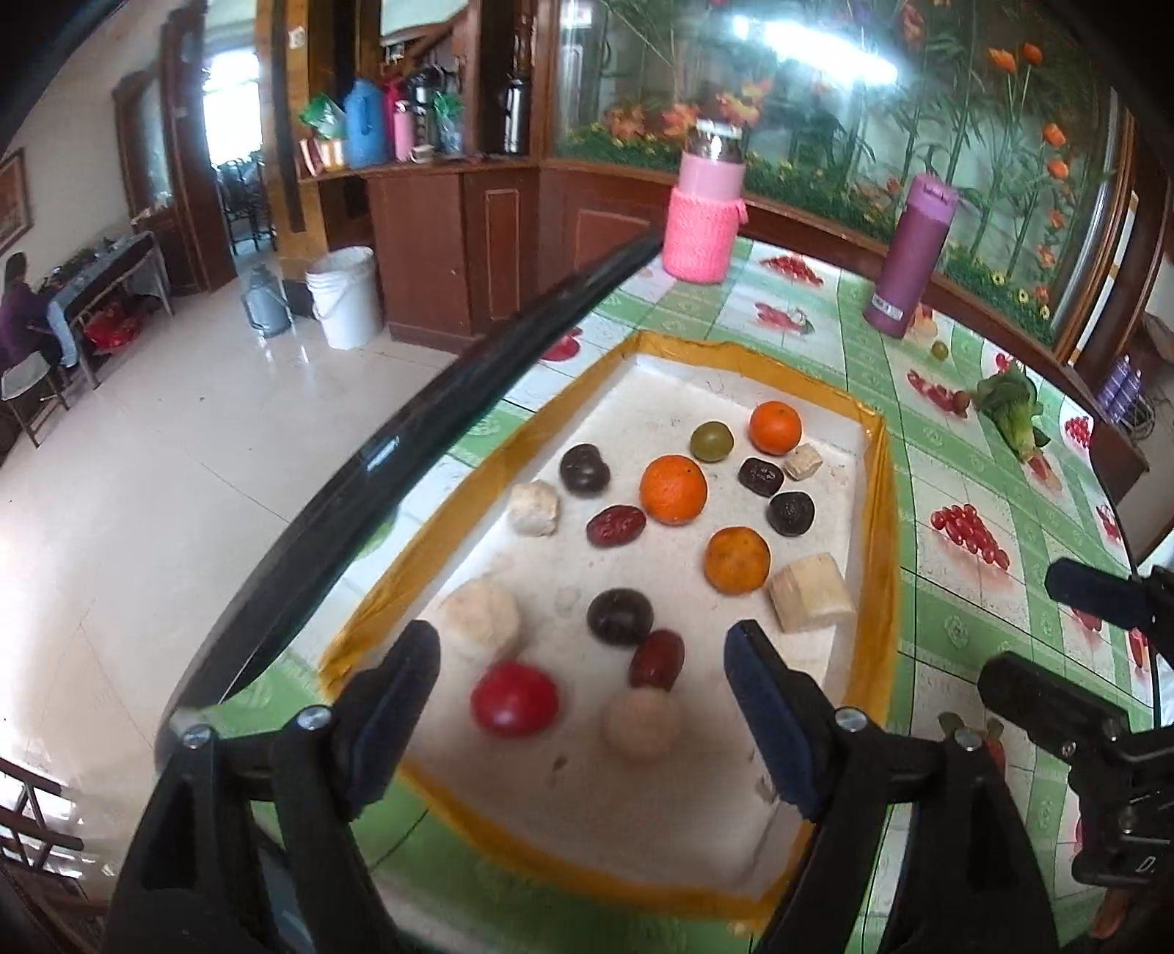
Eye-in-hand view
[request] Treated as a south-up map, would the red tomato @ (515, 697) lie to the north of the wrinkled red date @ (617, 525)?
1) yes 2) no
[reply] 1) yes
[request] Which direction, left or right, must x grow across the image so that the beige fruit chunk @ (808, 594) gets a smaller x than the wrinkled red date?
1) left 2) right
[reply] 1) left
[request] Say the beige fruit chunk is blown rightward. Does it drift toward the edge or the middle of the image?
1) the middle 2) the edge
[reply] 2) the edge
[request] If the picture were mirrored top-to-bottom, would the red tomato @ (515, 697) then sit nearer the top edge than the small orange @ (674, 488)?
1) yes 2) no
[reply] 1) yes
